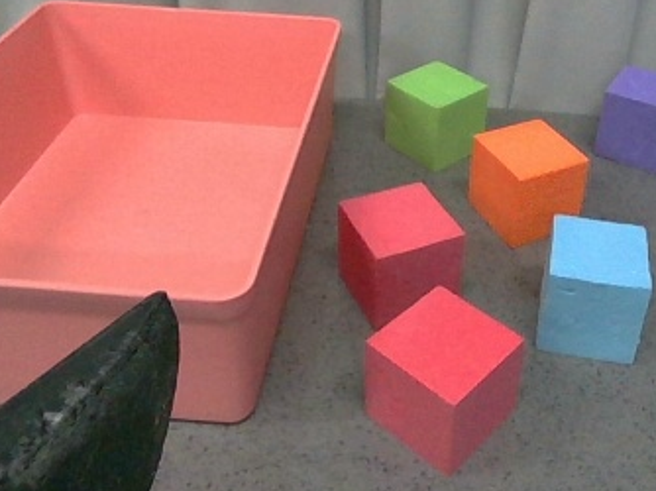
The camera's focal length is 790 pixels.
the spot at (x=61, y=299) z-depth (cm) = 38.1
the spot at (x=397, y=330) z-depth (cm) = 40.9
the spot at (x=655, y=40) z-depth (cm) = 65.7
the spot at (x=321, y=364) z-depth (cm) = 47.2
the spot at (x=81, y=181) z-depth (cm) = 62.5
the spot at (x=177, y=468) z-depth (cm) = 42.2
